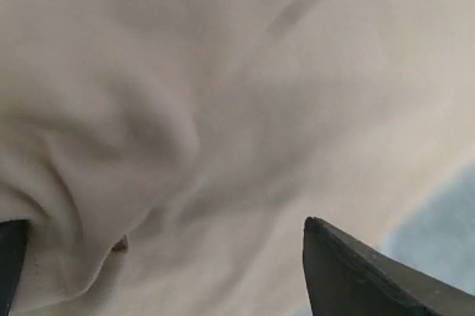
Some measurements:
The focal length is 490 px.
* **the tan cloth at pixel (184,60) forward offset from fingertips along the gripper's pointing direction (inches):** 1.5
